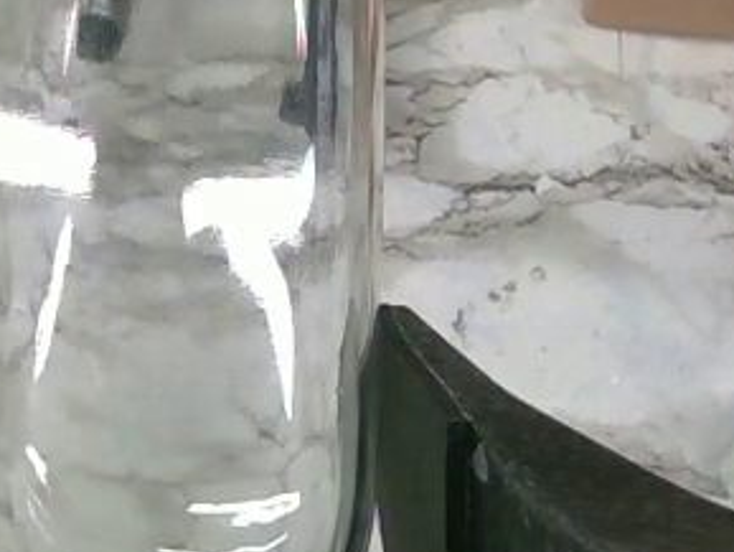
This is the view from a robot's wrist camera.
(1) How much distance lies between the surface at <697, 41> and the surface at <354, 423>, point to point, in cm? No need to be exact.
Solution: That's roughly 38 cm.
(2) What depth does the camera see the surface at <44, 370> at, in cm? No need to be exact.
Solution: The depth is 12 cm.
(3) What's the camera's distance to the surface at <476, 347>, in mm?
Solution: I'd estimate 442 mm.
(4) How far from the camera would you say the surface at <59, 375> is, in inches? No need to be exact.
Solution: Estimated at 5 in.
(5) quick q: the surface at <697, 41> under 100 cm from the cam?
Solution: Yes
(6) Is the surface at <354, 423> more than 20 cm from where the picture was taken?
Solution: No
